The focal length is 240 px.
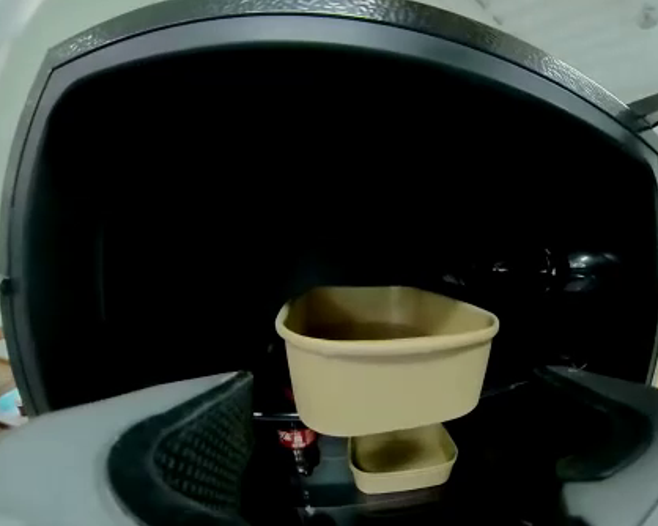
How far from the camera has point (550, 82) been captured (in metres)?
0.059

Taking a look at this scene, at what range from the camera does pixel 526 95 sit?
0.064 metres

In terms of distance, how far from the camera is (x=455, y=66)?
66 mm

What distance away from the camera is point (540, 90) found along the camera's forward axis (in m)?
0.061

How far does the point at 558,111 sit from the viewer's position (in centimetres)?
6.3

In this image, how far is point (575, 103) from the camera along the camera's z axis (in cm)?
5.9

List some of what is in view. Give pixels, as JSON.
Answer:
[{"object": "dark fridge", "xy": [331, 147]}, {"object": "smaller beige tub", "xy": [403, 462]}, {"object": "beige open container", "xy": [388, 358]}]

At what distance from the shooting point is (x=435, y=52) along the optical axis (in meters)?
0.066

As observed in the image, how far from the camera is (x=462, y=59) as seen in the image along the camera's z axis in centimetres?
6.5
